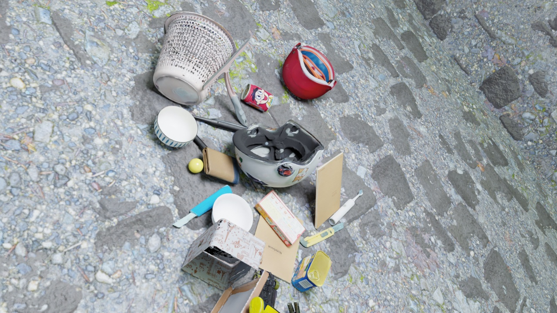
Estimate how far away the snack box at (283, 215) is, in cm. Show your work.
Edges: (262, 198), (298, 239)
Actual size ≈ 16.0 cm
Size in pixels = √((298 - 262)² + (239 - 198)²) = 55 px
Focal length ≈ 400 px
Distance from the camera = focal length · actual size / size in pixels = 400 · 16.0 / 55 = 116.4 cm
